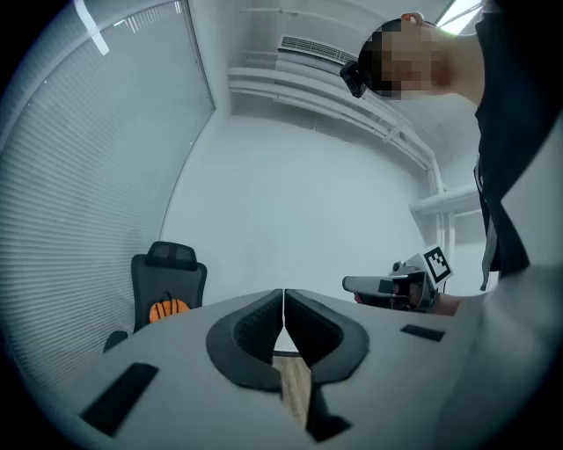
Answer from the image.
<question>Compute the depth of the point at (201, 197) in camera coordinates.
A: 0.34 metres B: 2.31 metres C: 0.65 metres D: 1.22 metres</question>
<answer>D</answer>
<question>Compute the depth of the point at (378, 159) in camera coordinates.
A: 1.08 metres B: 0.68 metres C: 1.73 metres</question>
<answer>C</answer>
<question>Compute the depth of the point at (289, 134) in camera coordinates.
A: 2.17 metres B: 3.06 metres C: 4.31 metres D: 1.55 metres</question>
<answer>D</answer>
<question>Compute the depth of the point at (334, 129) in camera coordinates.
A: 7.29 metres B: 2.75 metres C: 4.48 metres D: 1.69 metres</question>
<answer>D</answer>
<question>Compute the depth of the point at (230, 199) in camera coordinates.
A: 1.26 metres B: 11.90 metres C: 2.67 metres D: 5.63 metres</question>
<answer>A</answer>
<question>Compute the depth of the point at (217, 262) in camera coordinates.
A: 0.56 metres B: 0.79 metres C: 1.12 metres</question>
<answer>C</answer>
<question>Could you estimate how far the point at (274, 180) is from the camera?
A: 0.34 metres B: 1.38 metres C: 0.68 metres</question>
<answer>B</answer>
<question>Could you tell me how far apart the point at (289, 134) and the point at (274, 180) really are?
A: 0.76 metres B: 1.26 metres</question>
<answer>A</answer>
